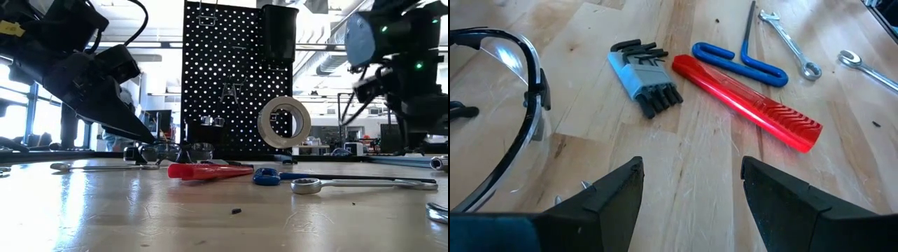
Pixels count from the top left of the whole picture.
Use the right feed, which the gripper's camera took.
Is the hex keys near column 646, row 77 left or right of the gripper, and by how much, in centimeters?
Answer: Left: 3.4 cm.
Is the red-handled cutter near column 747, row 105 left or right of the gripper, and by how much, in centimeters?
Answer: Right: 5.0 cm.
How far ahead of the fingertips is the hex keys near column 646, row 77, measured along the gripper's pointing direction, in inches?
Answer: 3.6 in.
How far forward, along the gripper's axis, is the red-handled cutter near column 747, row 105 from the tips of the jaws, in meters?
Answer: 0.089 m.
